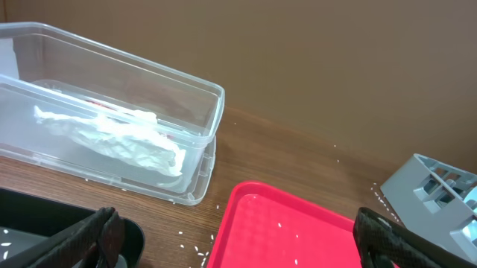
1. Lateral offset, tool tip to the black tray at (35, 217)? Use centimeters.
17.9 centimeters left
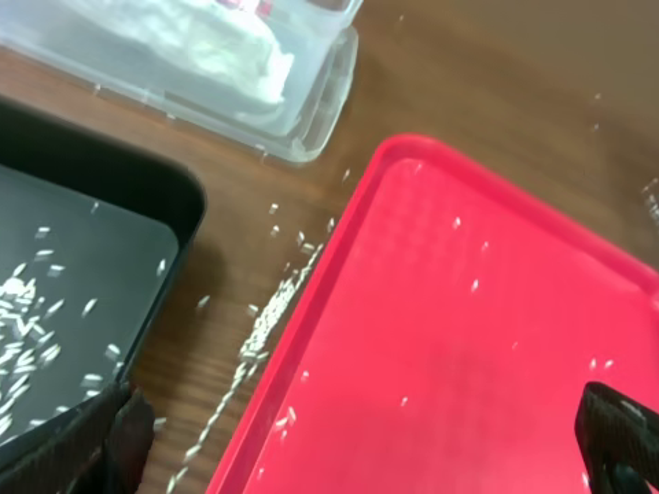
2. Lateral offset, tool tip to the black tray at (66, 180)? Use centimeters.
15.0 centimeters left
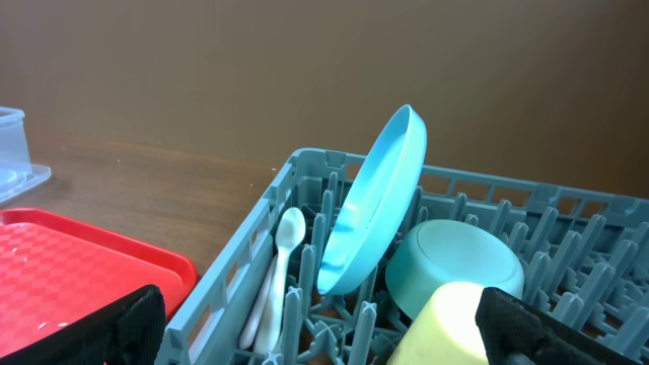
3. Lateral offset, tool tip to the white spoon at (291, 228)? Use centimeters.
3.4 centimeters left
